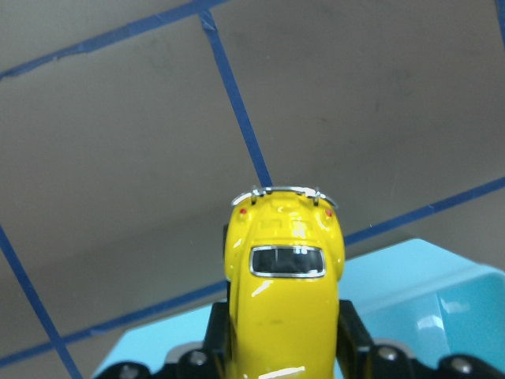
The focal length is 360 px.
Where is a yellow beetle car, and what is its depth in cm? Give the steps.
Pixel: (285, 240)
Edges: (230, 283), (337, 283)
Size in pixels = 337 - 230 = 107 px
True size ≈ 4.0 cm
Distance = focal length * true size / size in pixels = 360 * 4.0 / 107 = 13.5 cm
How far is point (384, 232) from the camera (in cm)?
34.0
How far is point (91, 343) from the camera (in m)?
0.350
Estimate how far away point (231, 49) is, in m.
0.305
